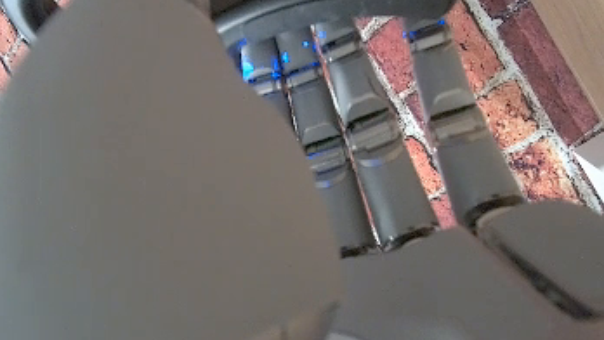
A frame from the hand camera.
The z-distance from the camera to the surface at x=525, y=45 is 500 millimetres.
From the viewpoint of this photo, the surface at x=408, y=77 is 525 millimetres away.
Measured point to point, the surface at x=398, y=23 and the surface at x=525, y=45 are 162 millimetres apart.
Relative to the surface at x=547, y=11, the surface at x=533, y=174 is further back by 95 millimetres.
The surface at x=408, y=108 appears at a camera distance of 539 millimetres.
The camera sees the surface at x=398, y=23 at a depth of 504 millimetres.
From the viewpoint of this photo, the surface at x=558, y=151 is 541 millimetres away.
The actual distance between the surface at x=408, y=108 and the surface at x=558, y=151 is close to 211 millimetres.
